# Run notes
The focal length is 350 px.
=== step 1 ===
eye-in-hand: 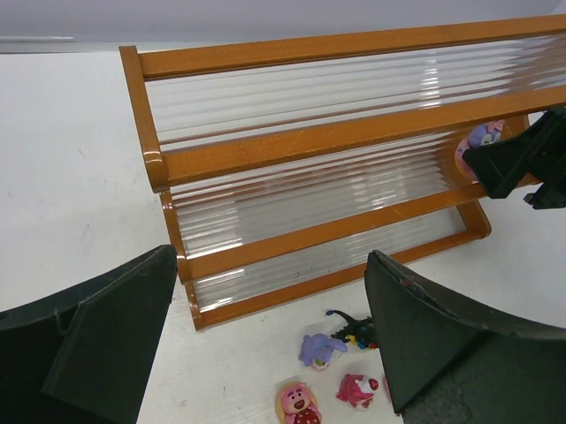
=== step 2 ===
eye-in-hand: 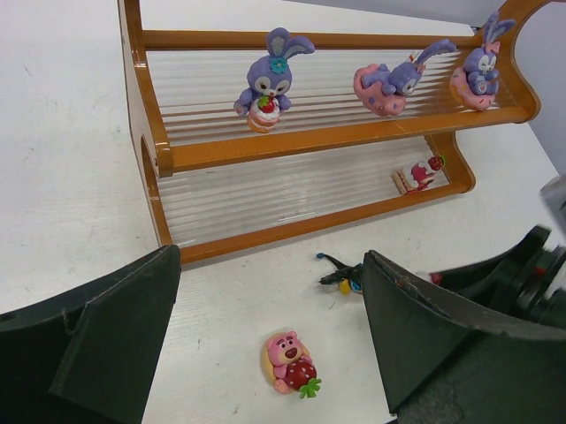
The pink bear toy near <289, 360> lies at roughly 35.5 centimeters from the camera.
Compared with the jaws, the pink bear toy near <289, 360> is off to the right.
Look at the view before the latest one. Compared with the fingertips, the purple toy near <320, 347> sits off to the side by 5.3 centimeters right.
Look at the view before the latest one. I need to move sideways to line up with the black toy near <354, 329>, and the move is 10.3 centimeters right.
